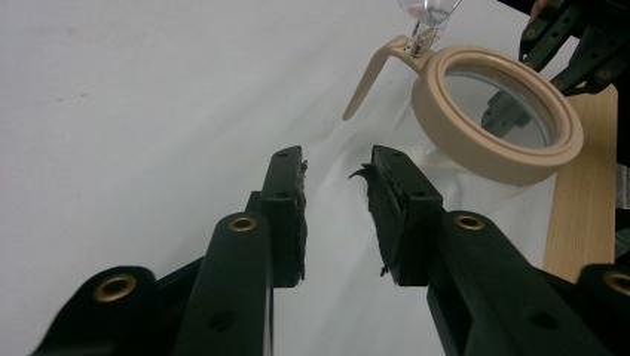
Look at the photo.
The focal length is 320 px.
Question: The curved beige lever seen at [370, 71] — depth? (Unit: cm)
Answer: 18.9 centimetres.

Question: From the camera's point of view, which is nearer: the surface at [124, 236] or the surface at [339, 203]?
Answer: The surface at [124, 236].

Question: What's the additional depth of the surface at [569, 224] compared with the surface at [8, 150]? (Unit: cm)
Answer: 7.2 centimetres.

